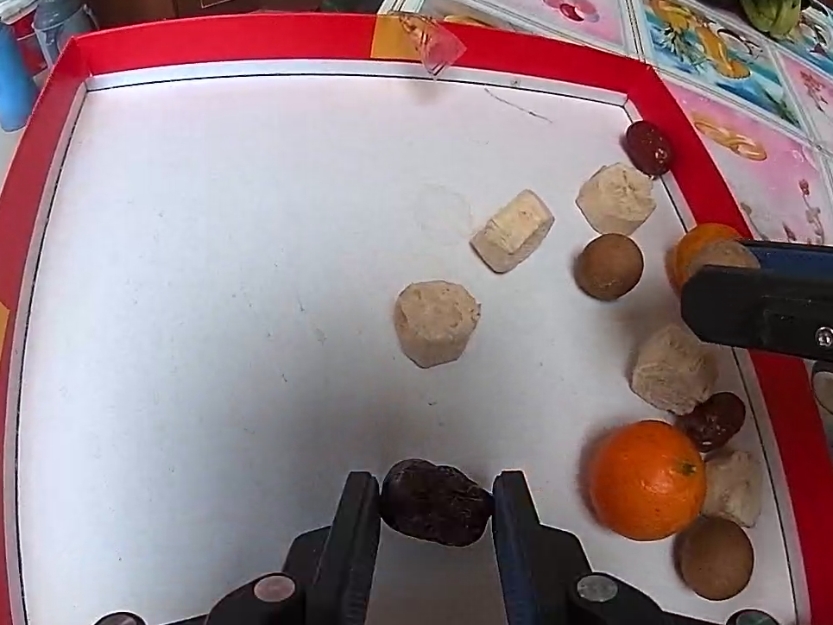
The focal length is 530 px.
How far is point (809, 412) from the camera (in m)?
0.157
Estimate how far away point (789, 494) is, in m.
0.162
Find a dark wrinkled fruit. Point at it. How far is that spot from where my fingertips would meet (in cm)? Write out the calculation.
Where the fingertips would meet: at (433, 488), depth: about 13.1 cm
Dark wrinkled fruit: at (428, 501), depth: about 11.4 cm
Forward = object depth - fingertip depth = 11.4 - 13.1 = -1.7 cm
Right of the fingertips: about -0.1 cm
Down from the fingertips: about -0.1 cm
Straight-line distance = sqrt(forward^2 + right^2 + down^2) = sqrt((-1.7)^2 + (-0.1)^2 + (-0.1)^2) = 1.7 cm
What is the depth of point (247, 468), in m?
0.133
